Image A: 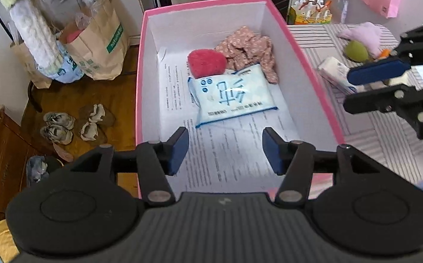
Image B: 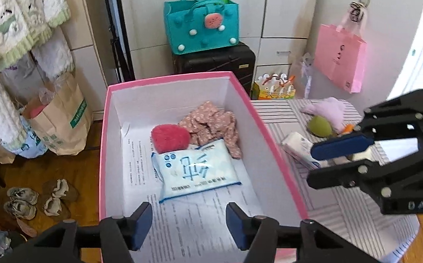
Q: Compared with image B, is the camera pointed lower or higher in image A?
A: lower
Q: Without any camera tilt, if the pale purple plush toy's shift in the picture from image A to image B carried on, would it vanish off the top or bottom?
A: bottom
